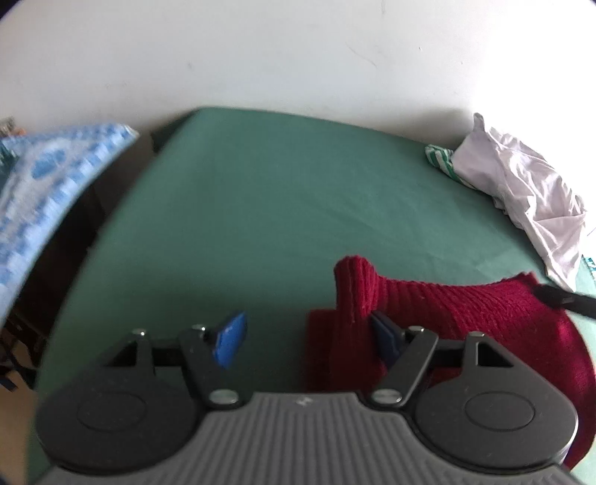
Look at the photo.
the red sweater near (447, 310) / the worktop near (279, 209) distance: 178 mm
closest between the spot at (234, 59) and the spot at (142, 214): the spot at (142, 214)
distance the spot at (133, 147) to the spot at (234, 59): 274 mm
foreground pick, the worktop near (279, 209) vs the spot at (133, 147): the worktop near (279, 209)
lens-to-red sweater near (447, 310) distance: 145 mm
